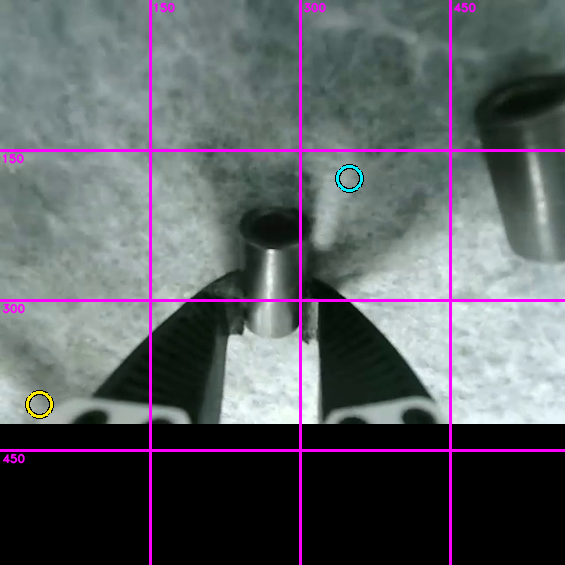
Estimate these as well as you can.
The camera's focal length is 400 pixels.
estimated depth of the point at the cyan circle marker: 9 centimetres
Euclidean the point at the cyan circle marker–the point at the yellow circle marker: 19 centimetres
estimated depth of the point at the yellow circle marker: 19 centimetres
